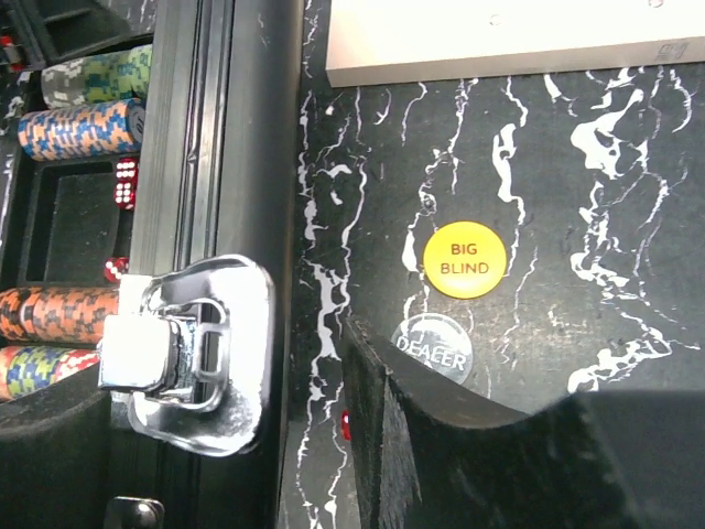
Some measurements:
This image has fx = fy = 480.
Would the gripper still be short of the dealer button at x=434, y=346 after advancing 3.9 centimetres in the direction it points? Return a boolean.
true

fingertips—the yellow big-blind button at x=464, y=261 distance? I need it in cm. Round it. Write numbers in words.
nineteen centimetres

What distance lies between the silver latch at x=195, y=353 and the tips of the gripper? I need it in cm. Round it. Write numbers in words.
six centimetres

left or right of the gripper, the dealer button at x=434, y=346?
right

